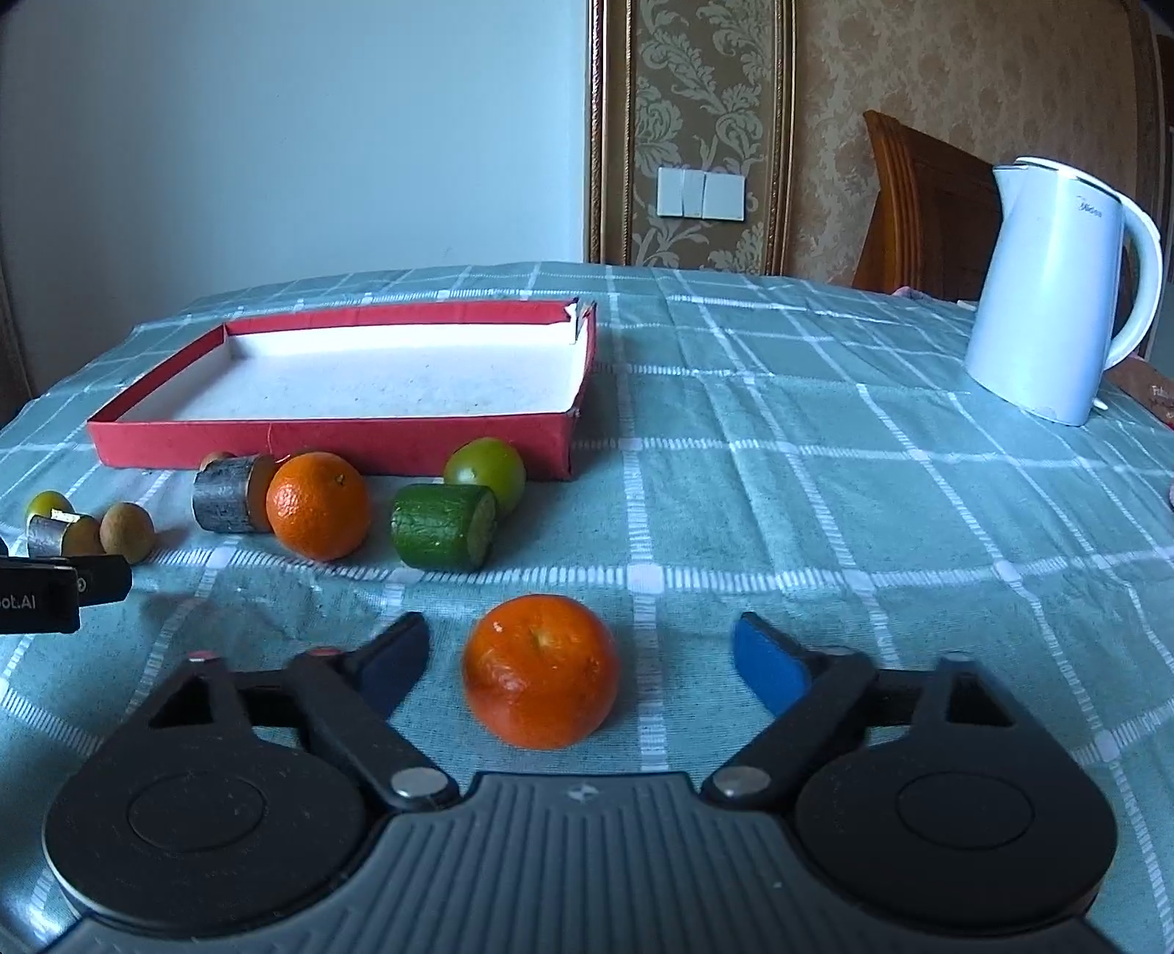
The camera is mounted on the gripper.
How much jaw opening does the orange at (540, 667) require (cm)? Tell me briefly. roughly 4.2 cm
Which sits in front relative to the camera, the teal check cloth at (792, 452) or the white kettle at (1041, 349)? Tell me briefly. The teal check cloth, it seems.
